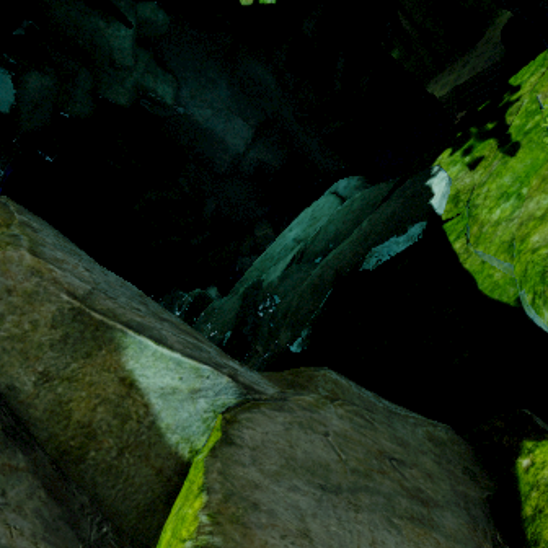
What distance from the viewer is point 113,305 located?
276 centimetres

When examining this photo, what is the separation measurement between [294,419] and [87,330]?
1.05 meters

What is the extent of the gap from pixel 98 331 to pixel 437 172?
28.2 feet

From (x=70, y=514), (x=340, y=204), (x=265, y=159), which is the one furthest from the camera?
(x=265, y=159)

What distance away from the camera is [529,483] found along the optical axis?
7.75 ft

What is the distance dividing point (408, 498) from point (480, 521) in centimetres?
55

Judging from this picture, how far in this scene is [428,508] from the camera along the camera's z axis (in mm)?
2379

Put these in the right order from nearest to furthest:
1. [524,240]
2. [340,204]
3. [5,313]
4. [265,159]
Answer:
[5,313] → [524,240] → [340,204] → [265,159]

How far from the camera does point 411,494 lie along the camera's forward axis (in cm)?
244

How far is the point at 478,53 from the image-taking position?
3235 cm

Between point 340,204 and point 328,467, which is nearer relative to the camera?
point 328,467

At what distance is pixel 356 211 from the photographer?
42.6ft

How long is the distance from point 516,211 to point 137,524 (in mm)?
6203

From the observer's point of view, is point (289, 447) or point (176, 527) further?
point (289, 447)

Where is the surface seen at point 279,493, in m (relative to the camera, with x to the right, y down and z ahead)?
(0.02, 0.84, 1.90)

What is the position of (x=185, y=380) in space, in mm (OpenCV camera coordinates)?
(-408, 517, 2501)

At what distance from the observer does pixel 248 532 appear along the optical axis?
1.60 meters

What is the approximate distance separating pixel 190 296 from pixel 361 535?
15.7m

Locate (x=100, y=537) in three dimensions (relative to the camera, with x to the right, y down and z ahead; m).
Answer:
(-0.68, 1.04, 2.04)

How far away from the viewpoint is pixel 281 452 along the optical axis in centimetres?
221

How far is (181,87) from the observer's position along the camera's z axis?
22.7 metres

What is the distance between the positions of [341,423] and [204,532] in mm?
1402
